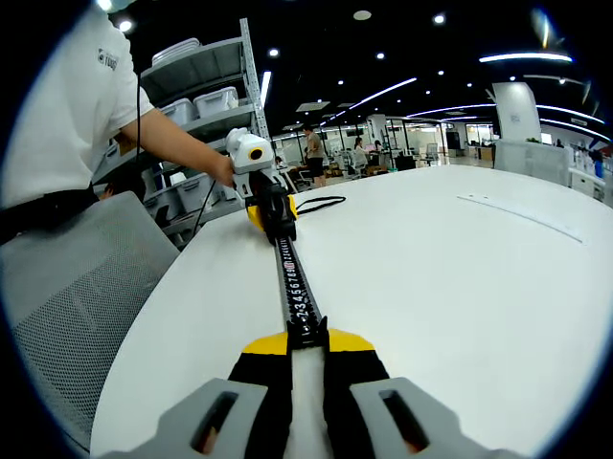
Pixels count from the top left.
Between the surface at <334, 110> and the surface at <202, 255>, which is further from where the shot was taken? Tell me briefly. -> The surface at <334, 110> is farther.
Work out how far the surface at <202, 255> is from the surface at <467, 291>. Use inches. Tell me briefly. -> About 14.8 inches apart.
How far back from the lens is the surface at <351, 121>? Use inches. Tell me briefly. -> Looks like 213.3 inches.
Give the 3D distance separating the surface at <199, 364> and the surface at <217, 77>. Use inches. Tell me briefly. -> They're about 75.0 inches apart.
